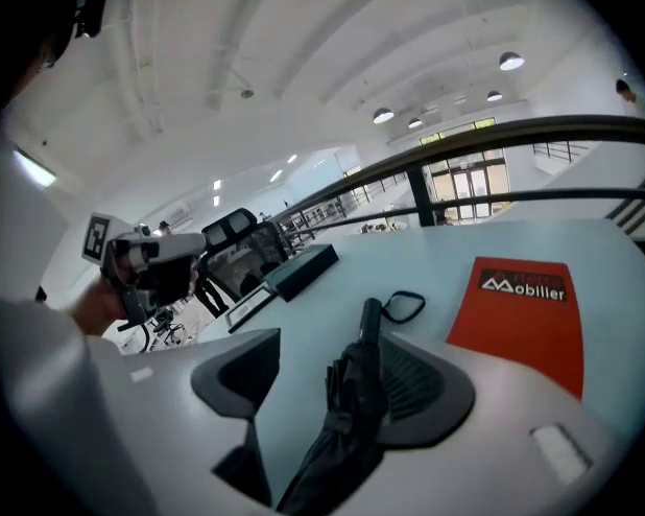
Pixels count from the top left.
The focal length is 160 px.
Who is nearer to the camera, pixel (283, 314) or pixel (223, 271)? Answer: pixel (283, 314)
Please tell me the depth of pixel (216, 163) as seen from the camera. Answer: 2.275m
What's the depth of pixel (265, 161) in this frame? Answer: 2.821m
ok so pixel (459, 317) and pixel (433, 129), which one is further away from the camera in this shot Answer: pixel (433, 129)
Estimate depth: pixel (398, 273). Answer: 0.348m
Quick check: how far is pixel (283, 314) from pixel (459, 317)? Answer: 0.398m
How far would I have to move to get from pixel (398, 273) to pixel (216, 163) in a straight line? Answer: 3.325m
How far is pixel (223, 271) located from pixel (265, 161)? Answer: 2.901m
